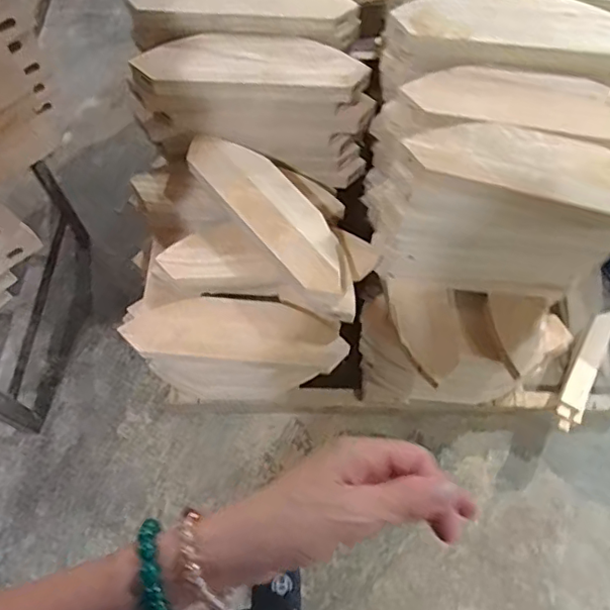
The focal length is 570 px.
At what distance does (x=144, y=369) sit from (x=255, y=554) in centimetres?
102.7

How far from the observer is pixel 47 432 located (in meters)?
1.204

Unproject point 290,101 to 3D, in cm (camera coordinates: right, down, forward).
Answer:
(-2.1, -29.2, 81.8)

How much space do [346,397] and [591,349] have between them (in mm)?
507

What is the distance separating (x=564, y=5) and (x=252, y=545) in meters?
0.774

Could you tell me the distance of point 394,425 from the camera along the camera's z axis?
4.010 feet

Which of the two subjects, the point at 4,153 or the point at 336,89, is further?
the point at 336,89

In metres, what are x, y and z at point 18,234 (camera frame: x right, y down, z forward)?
(-0.303, -0.074, 0.603)

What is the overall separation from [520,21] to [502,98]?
0.374 ft

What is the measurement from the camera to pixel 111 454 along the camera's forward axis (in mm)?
1190

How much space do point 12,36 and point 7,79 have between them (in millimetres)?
45

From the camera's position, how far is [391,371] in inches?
44.78

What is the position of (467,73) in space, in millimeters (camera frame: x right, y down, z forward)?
(207, -297, 729)

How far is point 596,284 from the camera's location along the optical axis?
1259mm

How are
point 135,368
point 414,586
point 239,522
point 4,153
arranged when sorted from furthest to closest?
point 135,368 → point 414,586 → point 4,153 → point 239,522

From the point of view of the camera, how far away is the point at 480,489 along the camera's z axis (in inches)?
44.86

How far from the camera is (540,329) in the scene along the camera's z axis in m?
0.887

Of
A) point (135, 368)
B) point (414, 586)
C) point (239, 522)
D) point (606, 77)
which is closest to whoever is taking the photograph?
point (239, 522)

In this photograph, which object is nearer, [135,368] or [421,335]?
[421,335]

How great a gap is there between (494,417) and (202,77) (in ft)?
2.952

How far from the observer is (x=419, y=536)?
1.131 metres

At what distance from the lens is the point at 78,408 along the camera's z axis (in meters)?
1.224

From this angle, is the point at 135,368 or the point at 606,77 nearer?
the point at 606,77
